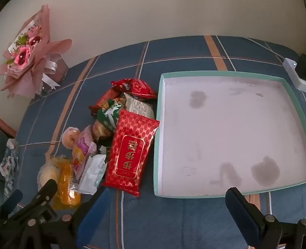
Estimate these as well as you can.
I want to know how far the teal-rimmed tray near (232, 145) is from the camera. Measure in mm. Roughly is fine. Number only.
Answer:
200
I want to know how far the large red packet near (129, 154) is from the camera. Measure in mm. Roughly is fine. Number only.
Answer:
197
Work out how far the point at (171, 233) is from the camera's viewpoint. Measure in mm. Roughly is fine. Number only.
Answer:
154
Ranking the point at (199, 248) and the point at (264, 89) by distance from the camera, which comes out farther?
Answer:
point at (264, 89)
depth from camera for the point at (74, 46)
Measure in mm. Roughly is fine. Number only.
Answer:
458
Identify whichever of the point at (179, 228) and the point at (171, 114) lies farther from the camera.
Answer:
point at (171, 114)
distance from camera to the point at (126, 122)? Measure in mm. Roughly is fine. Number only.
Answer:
200
